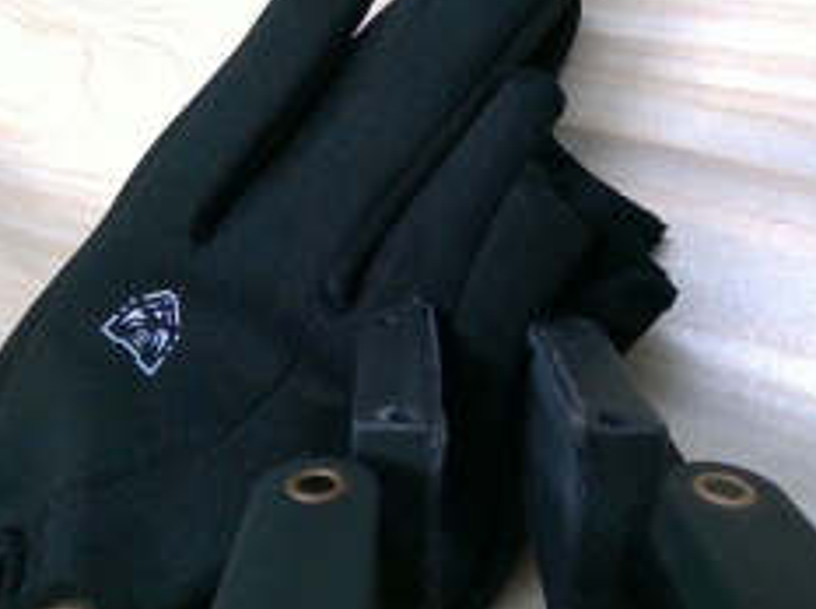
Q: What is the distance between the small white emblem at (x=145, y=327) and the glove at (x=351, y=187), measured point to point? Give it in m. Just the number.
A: 0.043
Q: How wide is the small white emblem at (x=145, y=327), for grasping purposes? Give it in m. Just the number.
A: 0.011
